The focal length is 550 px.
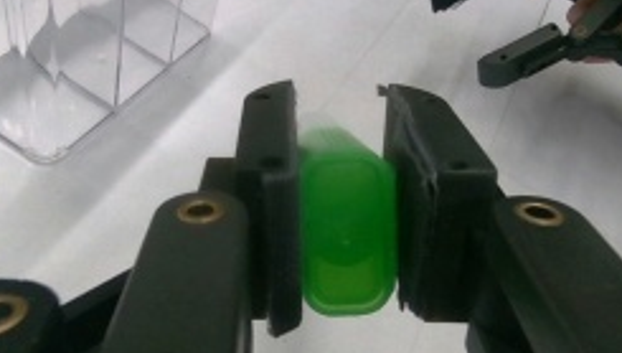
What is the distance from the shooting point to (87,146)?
23.6 cm

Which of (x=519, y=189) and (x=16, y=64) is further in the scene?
(x=519, y=189)

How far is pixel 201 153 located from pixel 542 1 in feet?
1.150

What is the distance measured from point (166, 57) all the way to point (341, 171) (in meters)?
0.196

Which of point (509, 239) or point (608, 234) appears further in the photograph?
point (608, 234)

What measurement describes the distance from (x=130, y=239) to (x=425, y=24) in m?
0.261

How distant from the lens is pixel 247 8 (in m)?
0.332

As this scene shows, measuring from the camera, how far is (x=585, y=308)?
0.062m

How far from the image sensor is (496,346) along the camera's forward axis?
0.083m

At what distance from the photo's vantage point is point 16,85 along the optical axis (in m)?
0.196

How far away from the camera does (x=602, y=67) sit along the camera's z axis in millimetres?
431

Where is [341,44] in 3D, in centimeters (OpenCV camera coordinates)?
(1.8, -8.1, 33.9)

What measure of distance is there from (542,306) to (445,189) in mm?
26

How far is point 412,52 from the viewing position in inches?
14.10

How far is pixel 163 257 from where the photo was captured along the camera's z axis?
7.0 centimetres

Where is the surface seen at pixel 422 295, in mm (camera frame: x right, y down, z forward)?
(19, 20, 93)

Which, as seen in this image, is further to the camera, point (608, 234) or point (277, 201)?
point (608, 234)

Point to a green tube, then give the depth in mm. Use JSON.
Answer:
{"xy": [346, 222], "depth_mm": 98}
